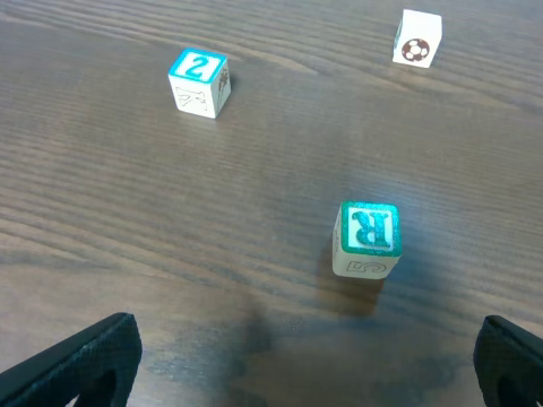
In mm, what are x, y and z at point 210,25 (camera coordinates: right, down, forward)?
(-51, -152, 319)

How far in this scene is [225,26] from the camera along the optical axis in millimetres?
318

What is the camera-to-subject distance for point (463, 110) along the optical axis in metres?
0.266

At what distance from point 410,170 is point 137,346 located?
196 millimetres

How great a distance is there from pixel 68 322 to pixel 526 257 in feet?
0.831

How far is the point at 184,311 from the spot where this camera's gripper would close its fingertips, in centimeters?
11.2

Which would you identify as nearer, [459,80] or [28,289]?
[28,289]

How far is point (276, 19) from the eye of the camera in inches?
12.75

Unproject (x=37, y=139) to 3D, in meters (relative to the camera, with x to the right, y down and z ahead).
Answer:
(-0.151, -0.042, 0.252)

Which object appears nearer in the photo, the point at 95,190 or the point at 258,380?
the point at 258,380

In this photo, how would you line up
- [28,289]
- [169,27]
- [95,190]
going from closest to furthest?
[28,289], [95,190], [169,27]

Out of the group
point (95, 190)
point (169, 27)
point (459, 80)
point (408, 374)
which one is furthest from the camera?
point (169, 27)

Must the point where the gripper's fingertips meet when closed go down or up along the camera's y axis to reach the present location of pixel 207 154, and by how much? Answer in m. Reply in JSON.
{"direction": "up", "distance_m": 0.066}

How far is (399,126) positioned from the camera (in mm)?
257

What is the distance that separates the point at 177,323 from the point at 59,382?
12.3 centimetres

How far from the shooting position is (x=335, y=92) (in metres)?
0.276

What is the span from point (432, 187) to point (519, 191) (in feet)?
0.195

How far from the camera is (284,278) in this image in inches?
7.88

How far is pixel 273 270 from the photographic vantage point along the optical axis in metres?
0.203

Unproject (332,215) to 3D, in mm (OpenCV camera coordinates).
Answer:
(37, 7, 220)

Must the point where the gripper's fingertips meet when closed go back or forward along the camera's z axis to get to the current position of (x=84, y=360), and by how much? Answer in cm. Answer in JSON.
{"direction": "back", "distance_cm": 1.8}

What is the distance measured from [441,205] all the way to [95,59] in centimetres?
27.6

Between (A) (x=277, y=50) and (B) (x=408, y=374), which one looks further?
(A) (x=277, y=50)

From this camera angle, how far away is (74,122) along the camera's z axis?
0.853 ft

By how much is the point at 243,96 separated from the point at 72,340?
222 millimetres

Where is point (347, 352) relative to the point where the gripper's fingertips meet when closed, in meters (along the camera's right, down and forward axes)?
(0.030, 0.040, 0.085)

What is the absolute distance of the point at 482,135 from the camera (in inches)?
9.95
